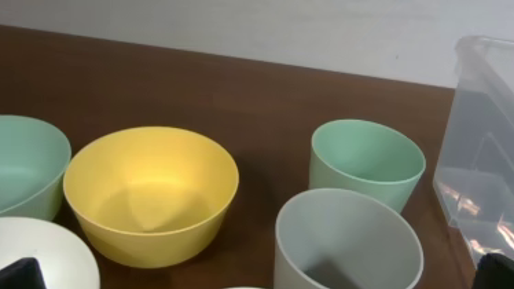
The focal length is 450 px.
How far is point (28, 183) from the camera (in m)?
0.355
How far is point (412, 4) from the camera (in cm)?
56.9
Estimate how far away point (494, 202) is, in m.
0.299
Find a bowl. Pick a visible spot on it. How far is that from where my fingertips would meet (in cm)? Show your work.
Where the fingertips would meet: pixel (261, 280), depth ≈ 9.5 cm
Bowl: pixel (151, 178), depth ≈ 36.9 cm
Ahead = object depth - fingertip depth = 36.9 - 9.5 = 27.4 cm
Right of the fingertips ≈ -9.3 cm
Down from the fingertips ≈ 1.3 cm
Total distance = √(ahead² + right² + down²) = √(27.4² + (-9.3)² + 1.3²) = 29.0 cm
